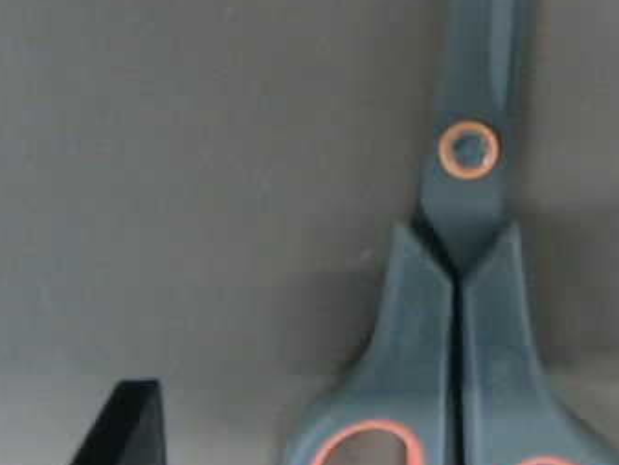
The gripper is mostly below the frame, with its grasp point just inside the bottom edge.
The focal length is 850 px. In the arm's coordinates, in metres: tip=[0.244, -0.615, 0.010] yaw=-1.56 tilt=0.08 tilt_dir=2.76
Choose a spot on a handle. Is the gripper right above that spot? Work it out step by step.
Handle: at (392, 394)
Going straight down, the gripper lands at: (414, 441)
Error right in the image ~ -0.005 m
Error up in the image ~ 0.010 m
Image right, in the arm's axes = (cos(yaw), sin(yaw)) = (cos(-1.56), sin(-1.56)) = (0.011, -1.000)
Image up, in the arm's axes = (-sin(yaw), cos(yaw)) = (1.000, 0.011)
Move = error right * image right + error up * image up = -0.005 * (0.011, -1.000) + 0.010 * (1.000, 0.011) = (0.010, 0.005) m
New position = tip + move = (0.244, -0.615) + (0.010, 0.005) = (0.254, -0.610) m
Distance to move = sqrt(0.010**2 + 0.005**2) = 0.011 m
Lined up (within 0.02 m)? 0.011 < 0.02, so yes
